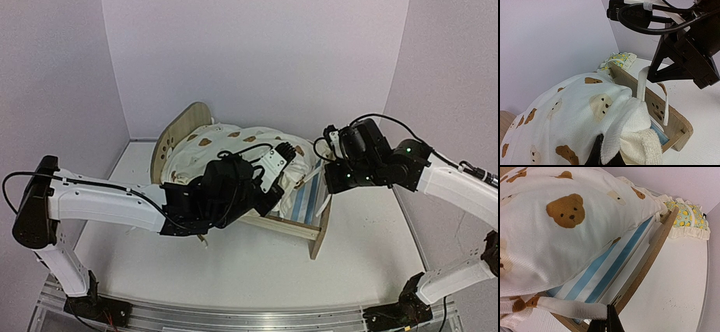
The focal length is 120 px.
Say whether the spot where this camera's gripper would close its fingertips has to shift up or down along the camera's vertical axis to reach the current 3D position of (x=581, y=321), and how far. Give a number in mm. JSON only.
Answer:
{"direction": "down", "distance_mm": 89}

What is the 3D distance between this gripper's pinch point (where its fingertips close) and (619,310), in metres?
0.086

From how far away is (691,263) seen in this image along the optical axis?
0.355 m

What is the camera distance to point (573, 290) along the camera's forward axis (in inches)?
9.21

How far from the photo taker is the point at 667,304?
12.01 inches

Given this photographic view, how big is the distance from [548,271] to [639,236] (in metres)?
0.223

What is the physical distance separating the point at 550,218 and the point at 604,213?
6.3 centimetres

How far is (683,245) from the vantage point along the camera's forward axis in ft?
1.250

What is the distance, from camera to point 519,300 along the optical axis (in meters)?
0.073

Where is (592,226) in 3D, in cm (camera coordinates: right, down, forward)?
(-1.5, -2.4, 12.0)

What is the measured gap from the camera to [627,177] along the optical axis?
47.0 cm

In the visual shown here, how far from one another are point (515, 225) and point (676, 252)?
0.432 m

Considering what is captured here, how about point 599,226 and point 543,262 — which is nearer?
point 543,262

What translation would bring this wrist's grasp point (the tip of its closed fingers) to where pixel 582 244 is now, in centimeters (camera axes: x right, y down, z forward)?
(-2.3, -5.7, 1.9)

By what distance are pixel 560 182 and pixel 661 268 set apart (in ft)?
1.157

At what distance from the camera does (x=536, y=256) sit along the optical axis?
76mm

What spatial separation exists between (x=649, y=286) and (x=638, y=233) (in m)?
0.166

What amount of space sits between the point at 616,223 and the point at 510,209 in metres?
0.123

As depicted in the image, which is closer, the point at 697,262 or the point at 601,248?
the point at 601,248

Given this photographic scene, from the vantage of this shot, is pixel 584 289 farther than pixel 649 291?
No

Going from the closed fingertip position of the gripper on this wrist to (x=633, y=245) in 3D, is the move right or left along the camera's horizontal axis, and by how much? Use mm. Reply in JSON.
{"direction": "right", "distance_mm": 57}

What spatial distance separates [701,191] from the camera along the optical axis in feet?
1.187

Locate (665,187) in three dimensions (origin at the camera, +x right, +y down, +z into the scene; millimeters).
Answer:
(263, -283, 442)

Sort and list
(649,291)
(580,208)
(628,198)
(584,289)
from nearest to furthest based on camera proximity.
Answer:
1. (580,208)
2. (628,198)
3. (584,289)
4. (649,291)

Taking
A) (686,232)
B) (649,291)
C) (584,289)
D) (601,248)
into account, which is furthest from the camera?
(686,232)

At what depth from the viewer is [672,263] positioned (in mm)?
354

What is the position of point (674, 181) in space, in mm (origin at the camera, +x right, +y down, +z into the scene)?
(289, -293, 396)
